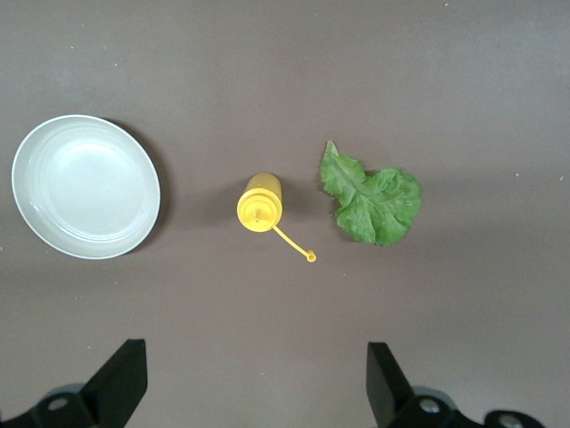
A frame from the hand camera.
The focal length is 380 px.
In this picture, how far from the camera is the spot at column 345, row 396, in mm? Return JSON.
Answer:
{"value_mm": 621}
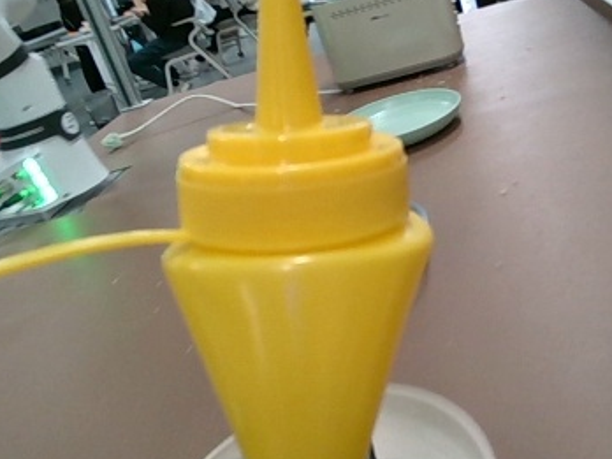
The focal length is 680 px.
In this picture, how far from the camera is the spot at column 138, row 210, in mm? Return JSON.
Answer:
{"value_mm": 1031}
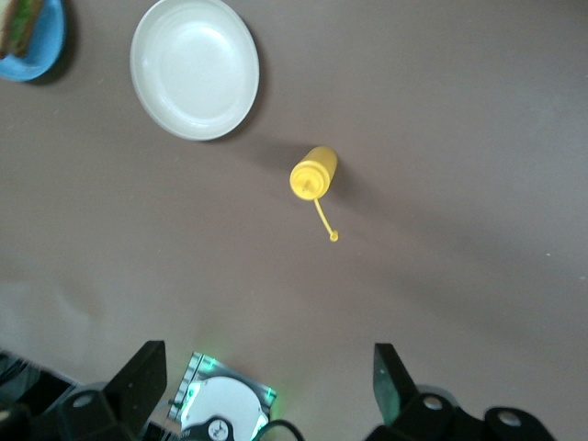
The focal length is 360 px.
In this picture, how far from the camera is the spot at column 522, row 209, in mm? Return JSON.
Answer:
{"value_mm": 520}
